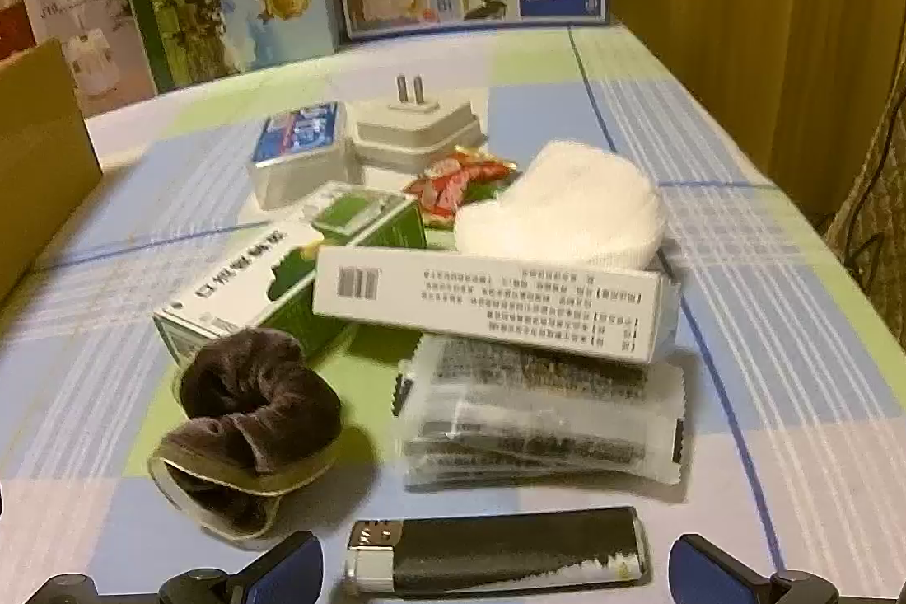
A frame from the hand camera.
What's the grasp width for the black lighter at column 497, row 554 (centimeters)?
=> 2.3
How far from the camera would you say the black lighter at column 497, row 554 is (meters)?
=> 0.164
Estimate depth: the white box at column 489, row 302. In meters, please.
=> 0.193
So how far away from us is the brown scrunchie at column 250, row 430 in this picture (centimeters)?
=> 16.6
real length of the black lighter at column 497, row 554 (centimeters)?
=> 8.4
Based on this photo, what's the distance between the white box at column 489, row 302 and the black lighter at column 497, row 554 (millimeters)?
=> 78
